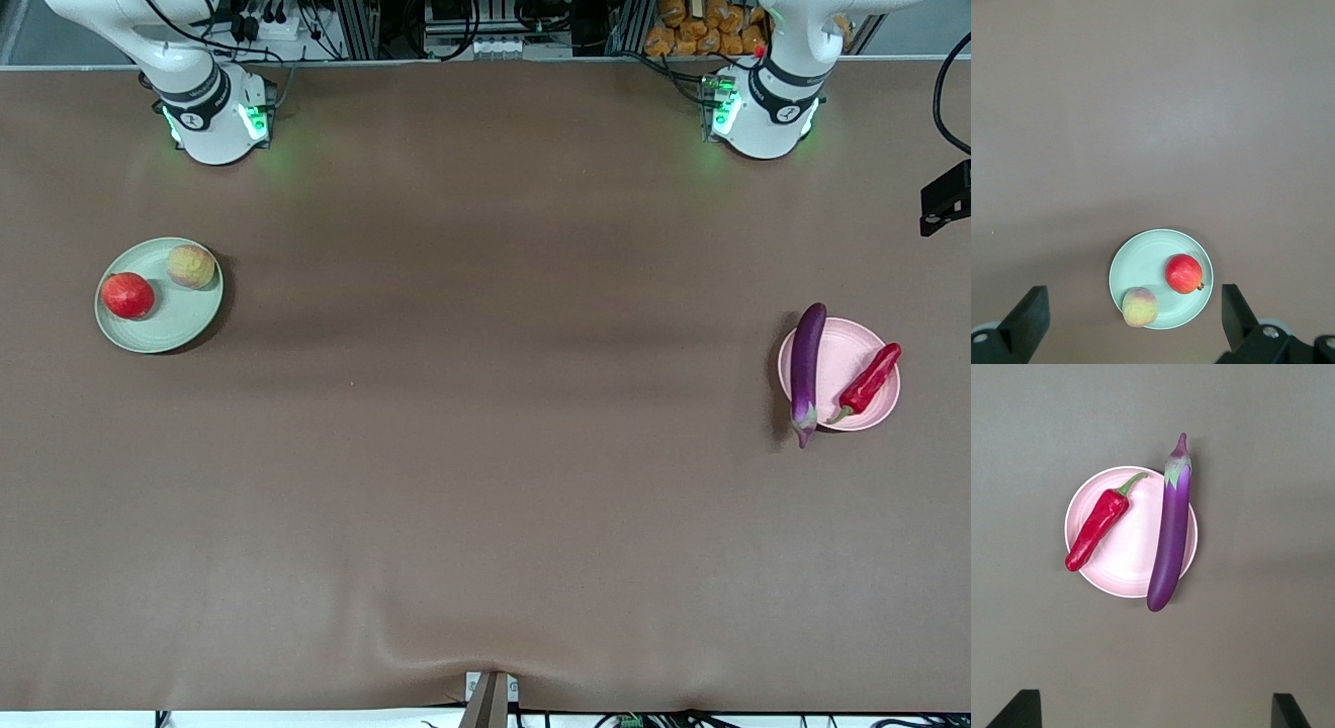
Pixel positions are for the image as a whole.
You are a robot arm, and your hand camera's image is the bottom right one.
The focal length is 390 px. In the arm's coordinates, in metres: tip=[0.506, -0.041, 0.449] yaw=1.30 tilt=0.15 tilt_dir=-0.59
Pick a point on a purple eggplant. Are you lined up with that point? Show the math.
Purple eggplant: at (1169, 538)
Where the gripper would land: (1187, 544)
Error right in the picture ≈ -0.023 m
Error up in the picture ≈ 0.018 m
Picture right, in the arm's axes = (cos(yaw), sin(yaw)) = (cos(1.30), sin(1.30)) = (0.267, 0.964)
Picture up, in the arm's axes = (-sin(yaw), cos(yaw)) = (-0.964, 0.267)
Move = error right × picture right + error up × picture up = -0.023 × (0.267, 0.964) + 0.018 × (-0.964, 0.267) = (-0.023, -0.017) m
Goal = tip + move = (0.506, -0.041) + (-0.023, -0.017) = (0.483, -0.058) m
Distance to move = √((-0.023)² + (-0.017)²) = 0.029 m
Lined up (within 0.02 m)? 0.029 ≥ 0.02, so no
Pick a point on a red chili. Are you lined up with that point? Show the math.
Red chili: at (1098, 526)
Where the gripper would land: (1187, 544)
Error right in the picture ≈ -0.128 m
Error up in the picture ≈ 0.031 m
Picture right, in the arm's axes = (cos(yaw), sin(yaw)) = (cos(1.30), sin(1.30)) = (0.267, 0.964)
Picture up, in the arm's axes = (-sin(yaw), cos(yaw)) = (-0.964, 0.267)
Move = error right × picture right + error up × picture up = -0.128 × (0.267, 0.964) + 0.031 × (-0.964, 0.267) = (-0.064, -0.115) m
Goal = tip + move = (0.506, -0.041) + (-0.064, -0.115) = (0.442, -0.156) m
Distance to move = √((-0.064)² + (-0.115)²) = 0.132 m
Lined up (within 0.02 m)? 0.132 ≥ 0.02, so no
